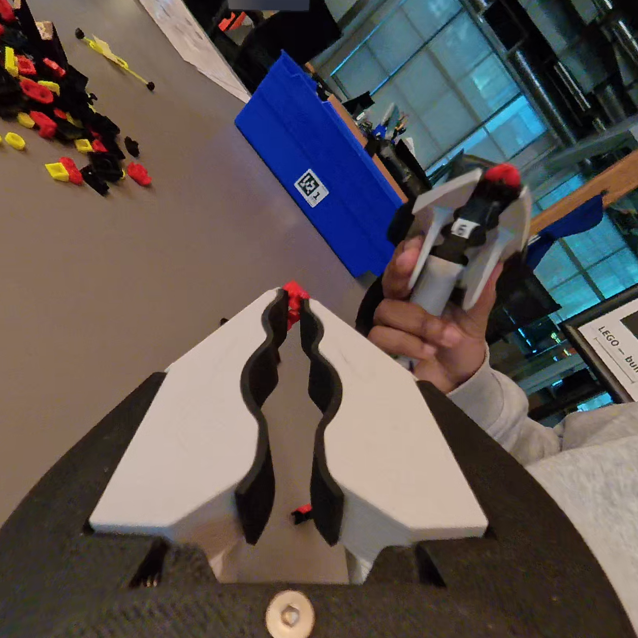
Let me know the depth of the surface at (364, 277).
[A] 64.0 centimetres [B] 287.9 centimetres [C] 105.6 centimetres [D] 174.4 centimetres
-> [A]
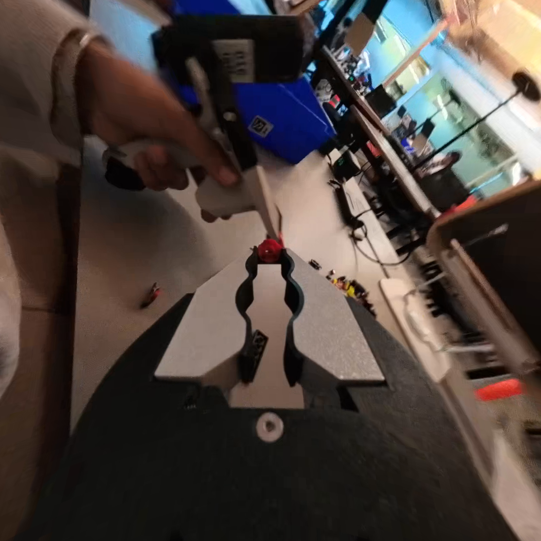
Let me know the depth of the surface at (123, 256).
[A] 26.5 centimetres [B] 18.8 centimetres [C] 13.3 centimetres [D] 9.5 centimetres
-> [B]
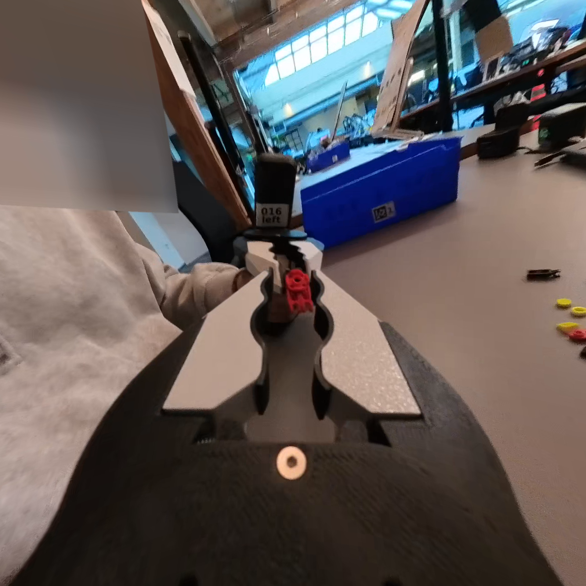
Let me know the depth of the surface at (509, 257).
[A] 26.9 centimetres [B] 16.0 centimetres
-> [A]
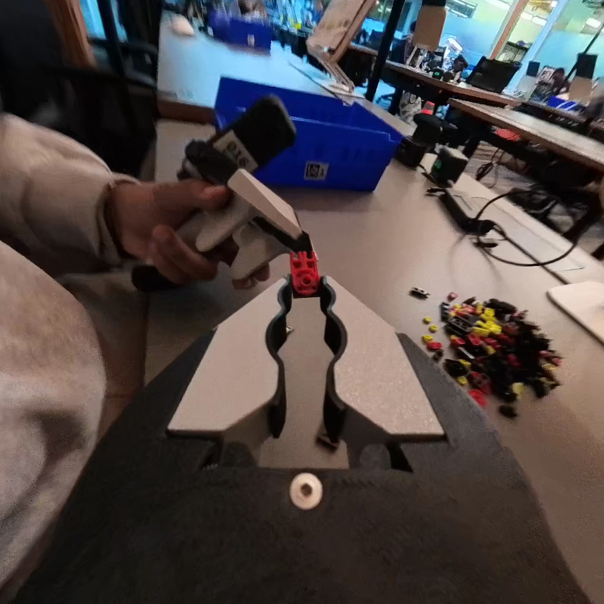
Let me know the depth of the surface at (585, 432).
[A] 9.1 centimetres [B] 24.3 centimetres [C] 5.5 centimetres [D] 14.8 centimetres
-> [B]
